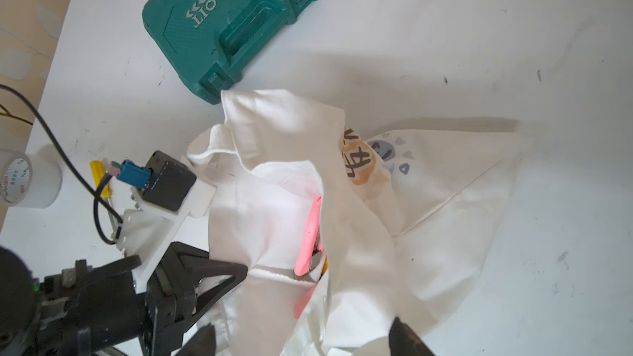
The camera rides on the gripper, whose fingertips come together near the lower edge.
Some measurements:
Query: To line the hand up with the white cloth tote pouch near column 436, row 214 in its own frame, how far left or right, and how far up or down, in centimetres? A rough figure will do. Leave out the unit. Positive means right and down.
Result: [14, 4]
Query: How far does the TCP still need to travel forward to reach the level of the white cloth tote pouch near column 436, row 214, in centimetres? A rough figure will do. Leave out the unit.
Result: 16
